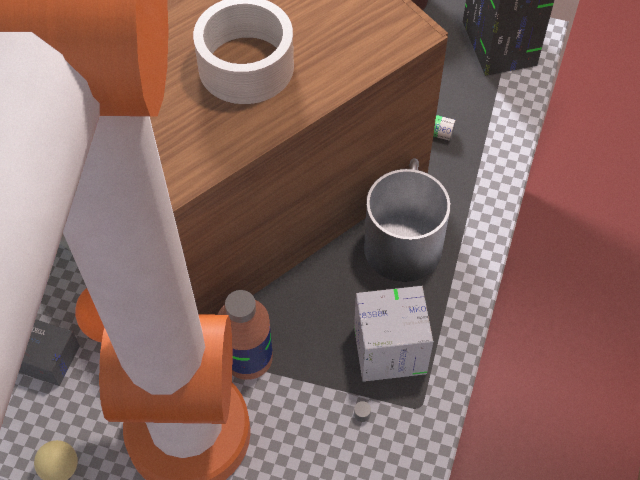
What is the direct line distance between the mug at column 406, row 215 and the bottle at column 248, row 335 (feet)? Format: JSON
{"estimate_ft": 0.9}

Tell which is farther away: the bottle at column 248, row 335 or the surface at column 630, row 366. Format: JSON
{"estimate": "surface at column 630, row 366"}

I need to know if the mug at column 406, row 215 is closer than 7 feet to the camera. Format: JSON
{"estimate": true}

